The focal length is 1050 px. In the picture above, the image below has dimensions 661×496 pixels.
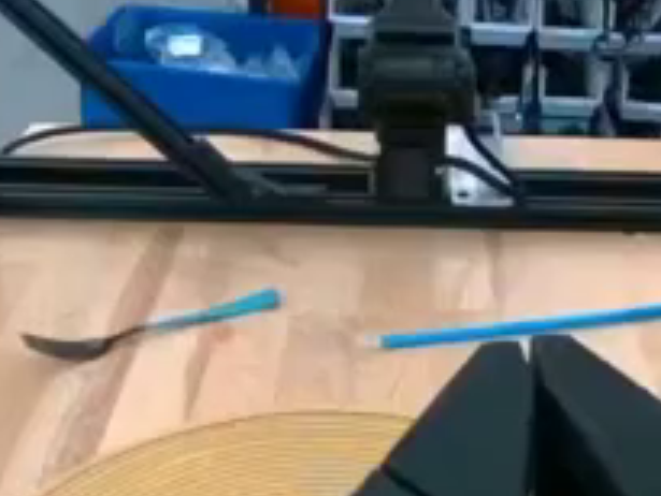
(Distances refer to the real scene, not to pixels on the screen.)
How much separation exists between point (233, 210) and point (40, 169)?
177 mm

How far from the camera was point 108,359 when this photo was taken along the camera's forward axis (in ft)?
2.217

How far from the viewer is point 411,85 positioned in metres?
0.769

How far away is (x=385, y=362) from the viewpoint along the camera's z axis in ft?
2.194

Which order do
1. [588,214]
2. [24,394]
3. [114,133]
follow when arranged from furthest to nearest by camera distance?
[114,133] > [588,214] > [24,394]

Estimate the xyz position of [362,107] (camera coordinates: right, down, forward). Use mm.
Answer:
(26, -108, 796)

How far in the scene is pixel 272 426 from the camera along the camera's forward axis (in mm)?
611

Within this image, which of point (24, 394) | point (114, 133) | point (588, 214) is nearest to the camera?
point (24, 394)

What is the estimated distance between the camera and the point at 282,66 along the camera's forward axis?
2424 millimetres

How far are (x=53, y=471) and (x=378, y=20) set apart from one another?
0.388m

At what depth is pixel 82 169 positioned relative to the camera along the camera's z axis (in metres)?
0.880

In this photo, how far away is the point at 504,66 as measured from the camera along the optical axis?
2359mm

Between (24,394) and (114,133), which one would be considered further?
(114,133)

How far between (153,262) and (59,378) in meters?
0.141

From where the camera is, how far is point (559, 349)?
0.324 feet

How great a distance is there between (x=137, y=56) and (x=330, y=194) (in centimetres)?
168.9

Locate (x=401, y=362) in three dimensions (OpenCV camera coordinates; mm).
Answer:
(47, 72, 668)

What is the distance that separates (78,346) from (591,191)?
0.423 metres

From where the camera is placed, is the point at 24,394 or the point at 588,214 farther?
the point at 588,214

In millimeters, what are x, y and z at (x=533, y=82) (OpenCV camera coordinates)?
(471, -383, 2350)

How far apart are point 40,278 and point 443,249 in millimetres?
294

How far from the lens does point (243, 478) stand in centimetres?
57.5

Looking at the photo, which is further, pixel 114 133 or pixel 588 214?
pixel 114 133
